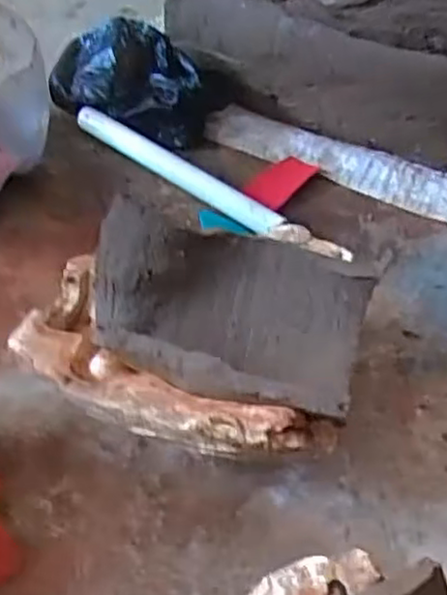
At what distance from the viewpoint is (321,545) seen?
45.4 centimetres

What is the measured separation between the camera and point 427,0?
0.610 m

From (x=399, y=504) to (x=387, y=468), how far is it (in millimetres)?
27

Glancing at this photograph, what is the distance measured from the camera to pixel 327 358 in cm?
50.5

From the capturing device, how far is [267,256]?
49.3 centimetres

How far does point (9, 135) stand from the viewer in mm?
584

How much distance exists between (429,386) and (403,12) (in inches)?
13.55

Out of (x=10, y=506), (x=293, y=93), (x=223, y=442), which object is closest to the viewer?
(x=223, y=442)

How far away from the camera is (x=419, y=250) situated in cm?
65.9

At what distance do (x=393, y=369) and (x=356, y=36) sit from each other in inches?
13.03

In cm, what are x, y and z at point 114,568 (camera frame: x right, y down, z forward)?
(-6.8, 16.9, 43.3)

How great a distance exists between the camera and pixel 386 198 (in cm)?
70.1

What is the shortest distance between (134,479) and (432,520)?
20.6 cm

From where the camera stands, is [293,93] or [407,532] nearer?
[407,532]

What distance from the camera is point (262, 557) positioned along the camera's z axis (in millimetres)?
446

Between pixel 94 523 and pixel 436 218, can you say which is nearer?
pixel 94 523

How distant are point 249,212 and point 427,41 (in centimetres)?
23.4

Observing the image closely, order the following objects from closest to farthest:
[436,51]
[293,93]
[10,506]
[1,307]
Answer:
[10,506], [1,307], [436,51], [293,93]

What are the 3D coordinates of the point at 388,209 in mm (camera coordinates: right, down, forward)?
(169, -90, 694)

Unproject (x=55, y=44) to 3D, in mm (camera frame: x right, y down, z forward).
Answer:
(-245, -368, 980)

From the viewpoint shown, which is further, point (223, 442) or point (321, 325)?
point (321, 325)

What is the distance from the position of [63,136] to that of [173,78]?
13.1 cm

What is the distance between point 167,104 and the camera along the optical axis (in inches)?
28.05
